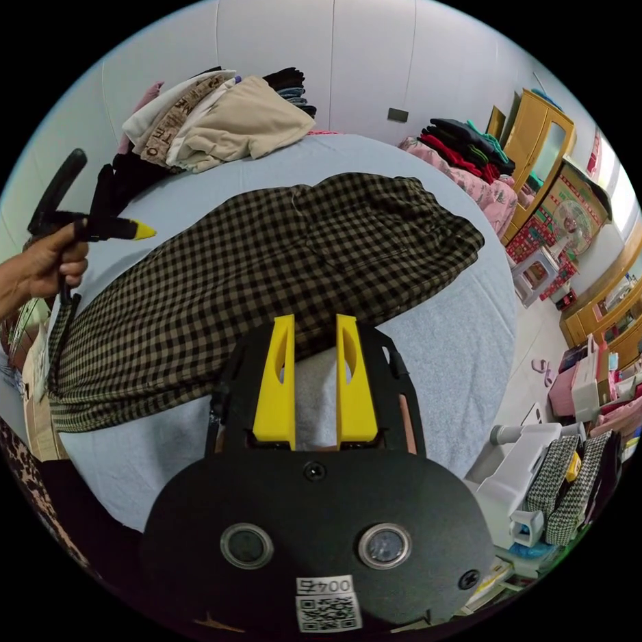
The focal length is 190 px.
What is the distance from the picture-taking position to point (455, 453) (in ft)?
0.537

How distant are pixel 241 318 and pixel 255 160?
67.9cm

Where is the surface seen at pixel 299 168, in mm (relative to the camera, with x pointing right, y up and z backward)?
(-64, 467, -477)

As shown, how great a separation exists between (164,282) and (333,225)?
0.299 m

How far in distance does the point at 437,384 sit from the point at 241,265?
31.7 centimetres

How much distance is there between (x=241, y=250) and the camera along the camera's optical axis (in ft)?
0.911

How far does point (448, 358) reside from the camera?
220 mm

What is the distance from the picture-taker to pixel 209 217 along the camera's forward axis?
281 mm

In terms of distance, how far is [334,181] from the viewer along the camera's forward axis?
0.298m

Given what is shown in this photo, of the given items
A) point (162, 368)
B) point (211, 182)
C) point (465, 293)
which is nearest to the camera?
point (162, 368)

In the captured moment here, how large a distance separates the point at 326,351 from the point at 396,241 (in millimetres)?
203

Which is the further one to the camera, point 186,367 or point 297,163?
point 297,163

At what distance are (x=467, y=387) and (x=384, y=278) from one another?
0.610 feet

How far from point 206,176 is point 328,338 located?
74.8 centimetres

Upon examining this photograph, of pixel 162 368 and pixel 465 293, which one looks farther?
pixel 465 293

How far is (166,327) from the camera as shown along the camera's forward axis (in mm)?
208

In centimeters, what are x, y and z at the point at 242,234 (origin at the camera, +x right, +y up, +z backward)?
(-13.1, 14.7, -28.9)

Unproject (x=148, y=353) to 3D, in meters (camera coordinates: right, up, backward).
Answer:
(-0.231, -0.041, -0.190)

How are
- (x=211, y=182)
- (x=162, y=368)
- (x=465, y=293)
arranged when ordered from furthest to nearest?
1. (x=211, y=182)
2. (x=465, y=293)
3. (x=162, y=368)

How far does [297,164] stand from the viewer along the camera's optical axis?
0.494 metres

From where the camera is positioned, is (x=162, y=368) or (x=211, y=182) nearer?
(x=162, y=368)

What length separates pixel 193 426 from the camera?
0.579 ft

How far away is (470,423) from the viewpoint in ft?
0.589
